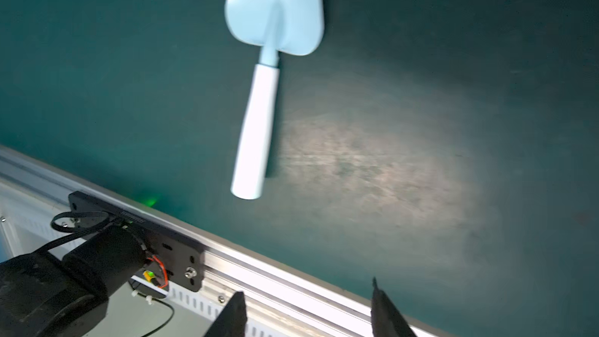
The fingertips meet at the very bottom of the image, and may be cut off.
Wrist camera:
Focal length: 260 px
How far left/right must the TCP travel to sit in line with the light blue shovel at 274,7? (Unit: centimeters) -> 2.6 centimeters to the left
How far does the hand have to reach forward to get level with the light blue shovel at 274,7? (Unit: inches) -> 5.6 inches
